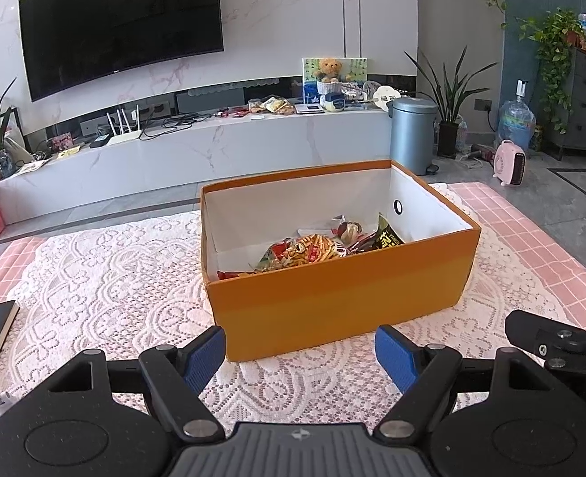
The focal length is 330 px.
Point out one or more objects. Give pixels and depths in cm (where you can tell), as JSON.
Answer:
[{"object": "grey bin", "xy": [412, 133], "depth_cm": 161.7}, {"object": "open orange box", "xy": [343, 302], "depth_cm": 32.8}, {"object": "white lace cloth", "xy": [110, 275]}]

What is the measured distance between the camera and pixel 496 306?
379 millimetres

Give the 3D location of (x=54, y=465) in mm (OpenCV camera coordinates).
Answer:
(-50, 46, 43)

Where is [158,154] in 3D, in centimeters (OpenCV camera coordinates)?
(-72.0, -45.4, 165.4)

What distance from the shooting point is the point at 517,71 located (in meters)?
1.884

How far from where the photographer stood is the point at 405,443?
0.056 meters

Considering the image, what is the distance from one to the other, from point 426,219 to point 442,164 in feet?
5.372

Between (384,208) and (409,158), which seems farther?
(409,158)

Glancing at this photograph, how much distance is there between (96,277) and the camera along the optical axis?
1.579ft

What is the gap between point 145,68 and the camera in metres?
1.594

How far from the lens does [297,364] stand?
1.116 ft

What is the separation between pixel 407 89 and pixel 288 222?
1.869 m

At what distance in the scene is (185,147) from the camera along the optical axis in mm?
1667

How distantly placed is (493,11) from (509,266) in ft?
7.613

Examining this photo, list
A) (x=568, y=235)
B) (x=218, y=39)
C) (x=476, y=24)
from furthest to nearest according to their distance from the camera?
(x=476, y=24)
(x=218, y=39)
(x=568, y=235)

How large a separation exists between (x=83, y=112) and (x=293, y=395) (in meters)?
2.067

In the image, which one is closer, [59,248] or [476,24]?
[59,248]

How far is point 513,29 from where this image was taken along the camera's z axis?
1.690m
